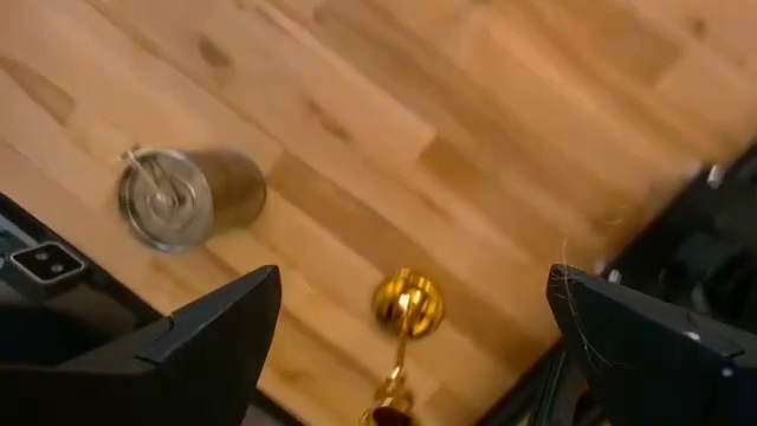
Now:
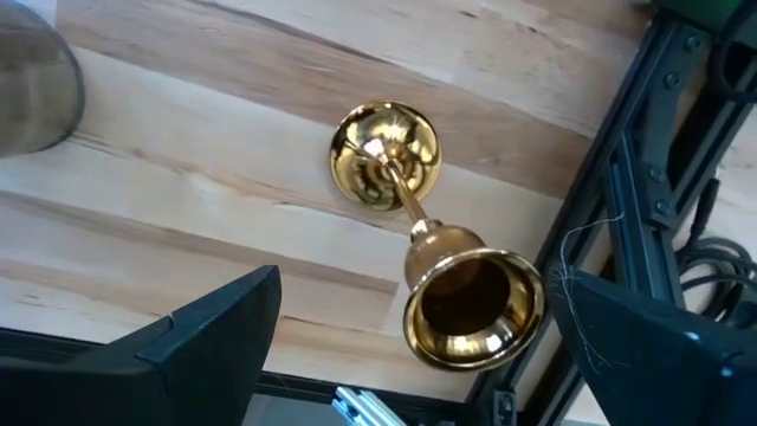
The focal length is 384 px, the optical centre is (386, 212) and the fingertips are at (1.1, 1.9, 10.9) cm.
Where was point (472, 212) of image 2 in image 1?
[449, 360]
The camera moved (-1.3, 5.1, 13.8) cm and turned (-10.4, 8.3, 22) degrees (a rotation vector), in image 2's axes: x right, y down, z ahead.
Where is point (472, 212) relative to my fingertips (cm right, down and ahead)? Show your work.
Same point in image 1: (449, 360)
Lens distortion: small
With the camera's turn undone = (449, 360) rotated by (10.4, -8.3, -22) degrees = (427, 262)
Parallax in y = 262 - 212 = 50 px
Pixels from centre = 262 - 212 = 50 px
Depth = (focal length · move down - pixels from centre · move ahead) / parallax = (384 · 5.1 - 50 · 13.8) / 50 = (1958.4 - 690) / 50 = 1268.4 / 50 = 25.4 cm
Right of the camera = (x - centre x) · depth / focal length = (472 - 386) · 25.4 / 384 = 5.7 cm
Down from the camera = (y - centre y) · depth / focal length = (212 - 212) · 25.4 / 384 = 0.0 cm
Offset = (right, down, depth) - fingertips = (5.7, 0.0, 25.4) - (1.1, 1.9, 10.9) = (4.6, -1.9, 14.5) cm
Between the fingers? no
